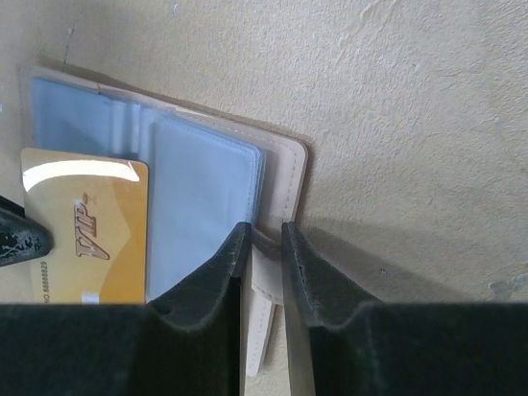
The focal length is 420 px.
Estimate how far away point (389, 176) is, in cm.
13.5
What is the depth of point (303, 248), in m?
0.114
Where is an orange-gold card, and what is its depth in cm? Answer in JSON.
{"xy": [85, 190], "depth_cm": 17.7}
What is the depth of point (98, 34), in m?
0.182
